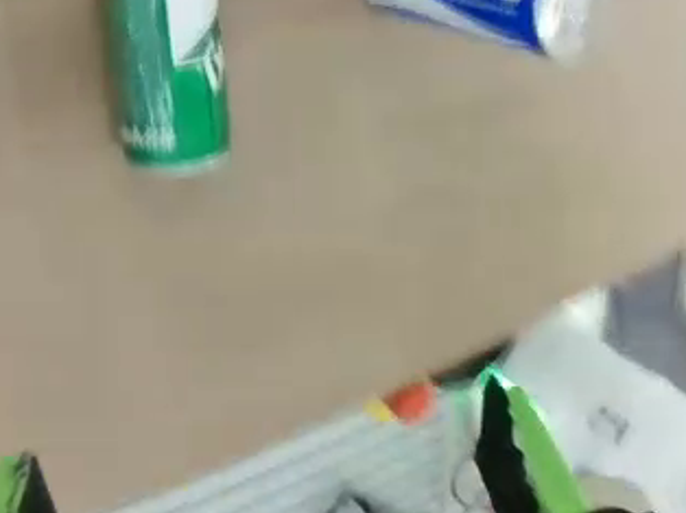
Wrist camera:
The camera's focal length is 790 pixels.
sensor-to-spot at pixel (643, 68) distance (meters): 0.60
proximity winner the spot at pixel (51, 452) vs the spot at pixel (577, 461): spot at pixel (51, 452)
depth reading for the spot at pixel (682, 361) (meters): 2.95
